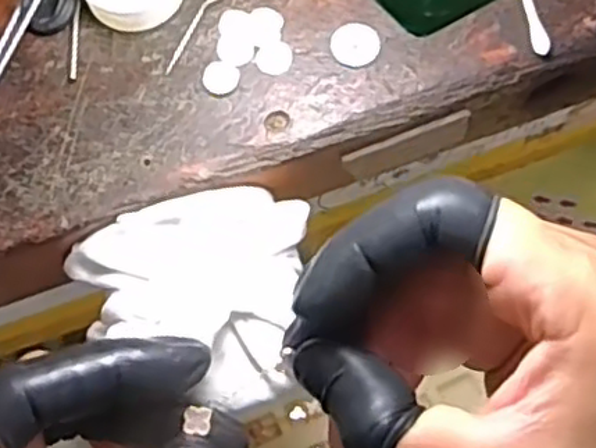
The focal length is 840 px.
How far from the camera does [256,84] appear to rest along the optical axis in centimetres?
26.2

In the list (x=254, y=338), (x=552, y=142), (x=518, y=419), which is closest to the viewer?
(x=518, y=419)

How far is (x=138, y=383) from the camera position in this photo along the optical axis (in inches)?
8.58

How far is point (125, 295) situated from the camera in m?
0.250

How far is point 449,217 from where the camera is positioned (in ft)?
0.665

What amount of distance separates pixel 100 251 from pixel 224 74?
0.066m

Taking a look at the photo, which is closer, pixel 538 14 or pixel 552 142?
pixel 538 14

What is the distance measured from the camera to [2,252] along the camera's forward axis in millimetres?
248

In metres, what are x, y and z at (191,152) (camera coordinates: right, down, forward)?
(-0.033, -0.022, 0.256)

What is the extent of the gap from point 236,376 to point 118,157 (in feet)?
0.245

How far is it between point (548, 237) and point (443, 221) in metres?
0.026

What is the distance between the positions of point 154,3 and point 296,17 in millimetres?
45

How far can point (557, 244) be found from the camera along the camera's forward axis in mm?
202

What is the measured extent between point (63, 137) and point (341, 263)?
102 mm

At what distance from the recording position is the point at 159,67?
265 mm

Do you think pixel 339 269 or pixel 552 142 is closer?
pixel 339 269

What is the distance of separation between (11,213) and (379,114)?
0.115 metres

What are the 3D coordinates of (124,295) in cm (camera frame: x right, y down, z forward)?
(-5.2, 2.1, 25.0)

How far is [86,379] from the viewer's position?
0.697 ft

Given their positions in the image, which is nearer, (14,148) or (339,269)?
(339,269)

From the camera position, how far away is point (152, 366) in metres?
0.219

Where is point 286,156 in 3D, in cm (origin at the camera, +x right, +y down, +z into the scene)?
(-0.3, -2.1, 25.7)

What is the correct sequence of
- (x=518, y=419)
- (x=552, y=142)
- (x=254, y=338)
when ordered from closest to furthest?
(x=518, y=419) → (x=254, y=338) → (x=552, y=142)
